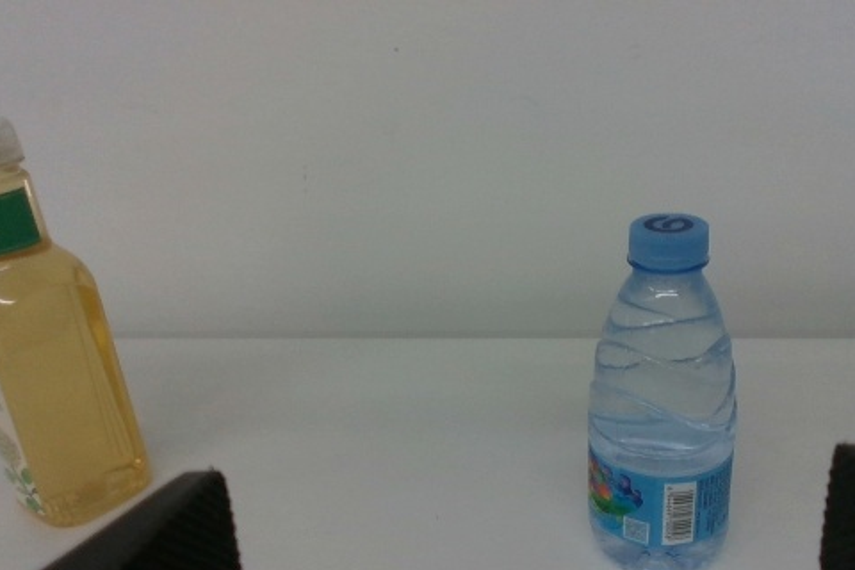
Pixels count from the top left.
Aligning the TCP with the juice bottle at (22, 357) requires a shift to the left.
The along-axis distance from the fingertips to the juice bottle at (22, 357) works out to 25.9 centimeters.
